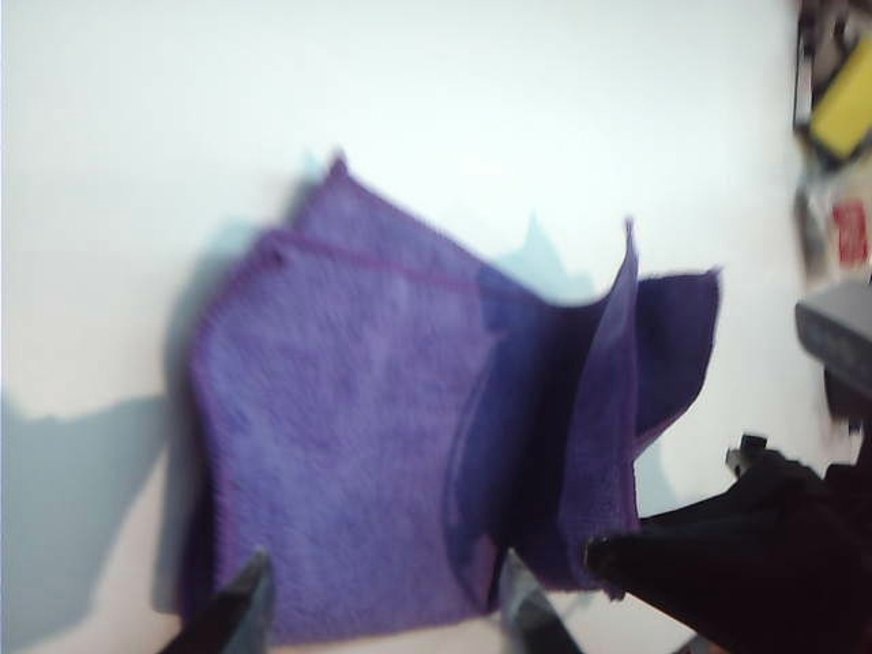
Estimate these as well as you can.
- fingertip approach distance the cloth seen at (369, 436) (inches): 4.2
- lateral correction for the cloth seen at (369, 436): left
